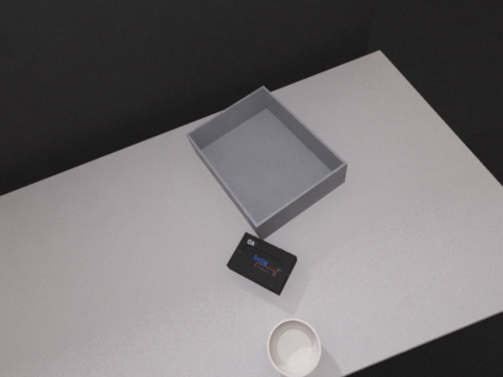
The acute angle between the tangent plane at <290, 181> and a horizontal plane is 0°.
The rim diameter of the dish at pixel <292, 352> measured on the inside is 3.3 in.
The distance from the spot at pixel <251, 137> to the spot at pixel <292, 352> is 19.2 in.
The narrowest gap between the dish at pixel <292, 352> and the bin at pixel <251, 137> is 6.5 in.
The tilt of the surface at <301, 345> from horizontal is 0°.
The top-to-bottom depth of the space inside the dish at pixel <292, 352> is 1.1 in.
